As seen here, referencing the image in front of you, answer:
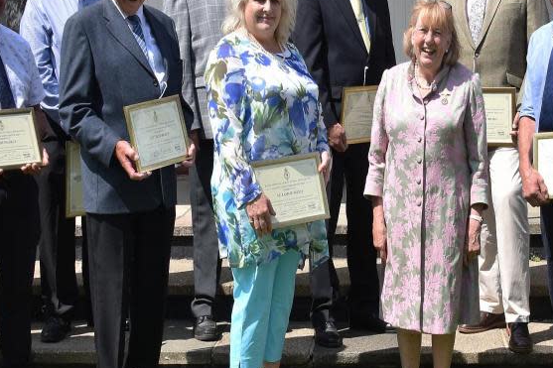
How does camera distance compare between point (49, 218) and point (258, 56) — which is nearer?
point (258, 56)

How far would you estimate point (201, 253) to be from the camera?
18.8 feet

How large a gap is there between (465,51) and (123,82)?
1.79 meters

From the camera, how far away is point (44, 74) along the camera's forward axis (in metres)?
5.87

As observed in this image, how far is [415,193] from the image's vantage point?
15.6ft

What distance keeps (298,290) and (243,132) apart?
1617 mm

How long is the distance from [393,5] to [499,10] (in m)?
3.85

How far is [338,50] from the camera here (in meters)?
5.55

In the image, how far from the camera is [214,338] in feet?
18.6

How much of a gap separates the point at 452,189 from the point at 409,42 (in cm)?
68

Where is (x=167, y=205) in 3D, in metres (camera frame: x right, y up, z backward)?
(-0.50, -0.10, -5.09)

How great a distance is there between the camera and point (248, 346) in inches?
189

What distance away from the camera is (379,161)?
4.90m

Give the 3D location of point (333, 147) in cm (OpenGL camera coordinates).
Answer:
(29, 19, -554)

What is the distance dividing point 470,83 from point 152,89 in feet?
4.71

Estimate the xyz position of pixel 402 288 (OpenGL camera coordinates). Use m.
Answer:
(0.56, -0.46, -4.80)

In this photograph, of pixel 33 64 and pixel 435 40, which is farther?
pixel 33 64

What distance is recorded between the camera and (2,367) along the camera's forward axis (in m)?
5.45

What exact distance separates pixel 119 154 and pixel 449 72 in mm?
1493

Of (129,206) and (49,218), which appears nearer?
(129,206)

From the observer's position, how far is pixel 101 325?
16.4ft
